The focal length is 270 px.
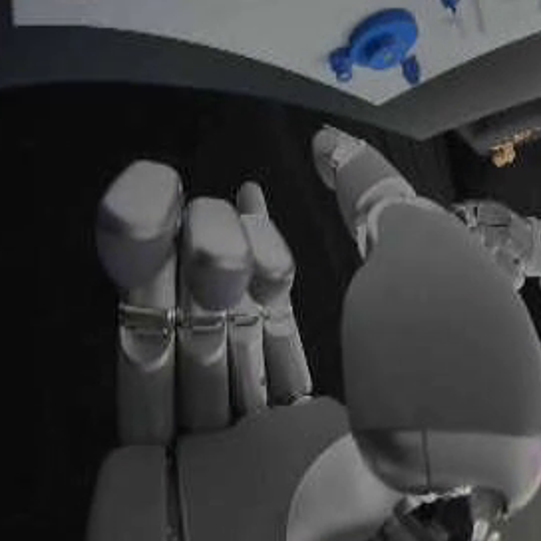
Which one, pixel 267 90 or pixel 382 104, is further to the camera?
pixel 382 104

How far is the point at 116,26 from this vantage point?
11.9 centimetres

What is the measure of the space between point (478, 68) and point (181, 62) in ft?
1.22

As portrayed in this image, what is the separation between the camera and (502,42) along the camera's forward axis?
0.578 feet

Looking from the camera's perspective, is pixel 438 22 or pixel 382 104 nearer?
pixel 438 22

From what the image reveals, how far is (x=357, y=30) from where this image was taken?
166mm

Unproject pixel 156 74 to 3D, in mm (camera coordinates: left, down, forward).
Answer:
(94, -120, 181)

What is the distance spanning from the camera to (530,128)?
83.3 centimetres

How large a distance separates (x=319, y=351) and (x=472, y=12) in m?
0.83

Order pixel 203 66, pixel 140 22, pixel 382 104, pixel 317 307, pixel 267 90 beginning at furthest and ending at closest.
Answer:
pixel 317 307 → pixel 382 104 → pixel 267 90 → pixel 203 66 → pixel 140 22

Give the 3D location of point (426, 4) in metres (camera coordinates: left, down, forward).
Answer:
(-0.113, -0.161, 0.139)

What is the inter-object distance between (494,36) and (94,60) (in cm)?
35.8

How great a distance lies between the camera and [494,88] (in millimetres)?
320

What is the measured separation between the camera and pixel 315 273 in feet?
2.92

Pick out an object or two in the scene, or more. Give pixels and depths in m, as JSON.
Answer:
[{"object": "gear", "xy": [382, 38], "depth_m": 0.162}]

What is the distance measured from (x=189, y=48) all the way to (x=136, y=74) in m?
0.05

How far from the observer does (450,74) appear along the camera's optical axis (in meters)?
0.27

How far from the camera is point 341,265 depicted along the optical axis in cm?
98.1
